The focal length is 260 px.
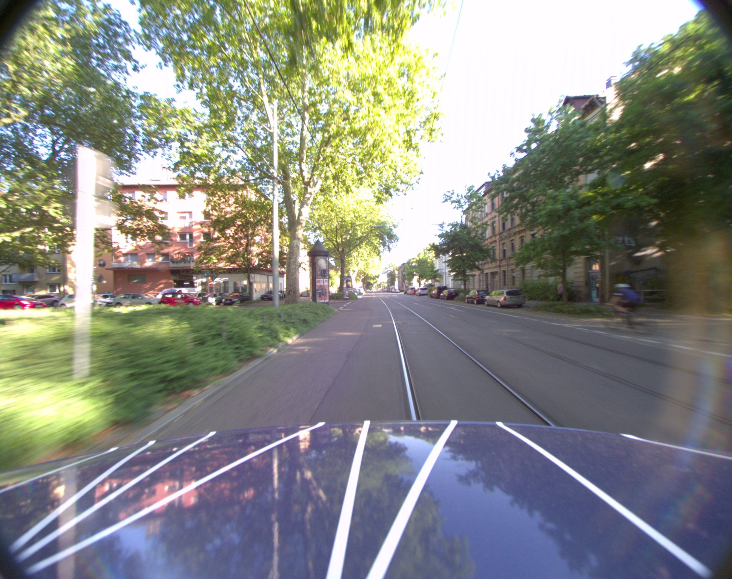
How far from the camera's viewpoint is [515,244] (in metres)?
29.9

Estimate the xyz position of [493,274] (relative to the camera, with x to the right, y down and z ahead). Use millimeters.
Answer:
(17813, -2517, 36293)

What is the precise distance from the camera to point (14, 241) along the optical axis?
17.5 metres

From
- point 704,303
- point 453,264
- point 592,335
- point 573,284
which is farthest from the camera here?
point 453,264

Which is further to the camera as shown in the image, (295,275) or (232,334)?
(295,275)

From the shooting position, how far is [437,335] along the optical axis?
29.6 feet

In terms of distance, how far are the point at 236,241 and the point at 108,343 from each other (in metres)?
29.7

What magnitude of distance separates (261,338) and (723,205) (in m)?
20.2

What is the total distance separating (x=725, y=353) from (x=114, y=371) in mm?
12754

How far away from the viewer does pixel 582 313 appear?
13.8 metres

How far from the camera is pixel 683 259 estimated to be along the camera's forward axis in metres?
13.5

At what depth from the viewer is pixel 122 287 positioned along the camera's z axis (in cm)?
3510

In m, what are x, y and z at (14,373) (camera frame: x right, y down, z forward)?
(-4.11, 0.95, 2.99)

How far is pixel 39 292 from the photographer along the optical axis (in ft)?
114

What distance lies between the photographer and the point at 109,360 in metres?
3.71

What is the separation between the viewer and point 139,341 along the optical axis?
4.66 m

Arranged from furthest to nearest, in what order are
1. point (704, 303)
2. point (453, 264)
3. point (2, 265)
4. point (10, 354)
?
point (2, 265) → point (453, 264) → point (704, 303) → point (10, 354)

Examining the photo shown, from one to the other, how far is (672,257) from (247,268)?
3369cm

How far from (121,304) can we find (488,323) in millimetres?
28640

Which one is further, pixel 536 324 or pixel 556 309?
pixel 556 309

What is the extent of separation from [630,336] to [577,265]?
1085cm

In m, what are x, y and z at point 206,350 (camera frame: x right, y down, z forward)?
(-3.28, 1.18, 5.23)
